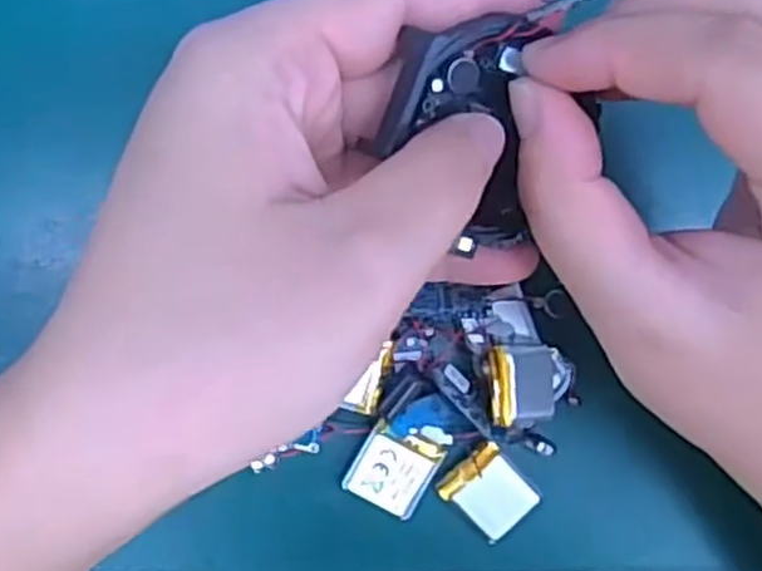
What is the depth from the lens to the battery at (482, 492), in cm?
25.2
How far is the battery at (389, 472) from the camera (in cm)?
25.0
